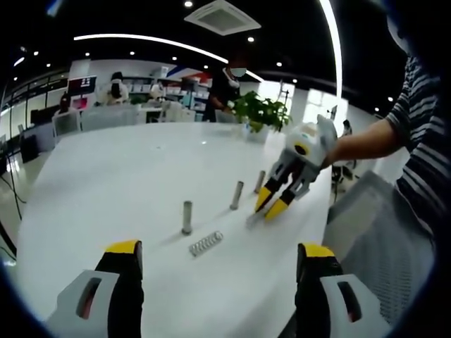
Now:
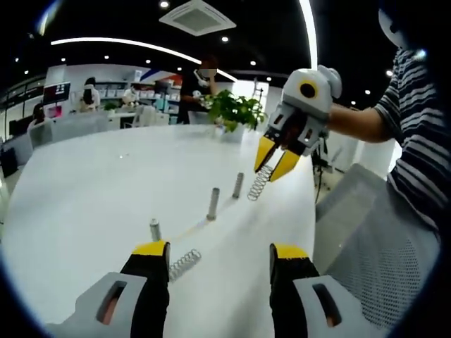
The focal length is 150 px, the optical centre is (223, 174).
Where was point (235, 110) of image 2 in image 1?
[260, 112]
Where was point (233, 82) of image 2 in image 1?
[260, 82]
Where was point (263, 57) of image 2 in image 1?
[289, 58]
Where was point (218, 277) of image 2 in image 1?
[235, 257]
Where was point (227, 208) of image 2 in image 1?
[249, 200]
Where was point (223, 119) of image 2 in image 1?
[248, 119]
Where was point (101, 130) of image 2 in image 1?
[128, 123]
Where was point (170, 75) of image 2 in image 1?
[197, 73]
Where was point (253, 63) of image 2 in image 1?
[279, 64]
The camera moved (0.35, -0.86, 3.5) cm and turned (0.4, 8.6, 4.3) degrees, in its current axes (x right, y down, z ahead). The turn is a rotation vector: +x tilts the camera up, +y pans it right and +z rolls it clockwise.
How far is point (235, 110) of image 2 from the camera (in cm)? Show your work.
Match in image 1: (260, 112)
Lens distortion: too large to triangulate
Depth by eye ≈ 85.6 cm
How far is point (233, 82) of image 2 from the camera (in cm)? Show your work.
Match in image 1: (260, 82)
Lens distortion: too large to triangulate
Depth by eye ≈ 489.4 cm
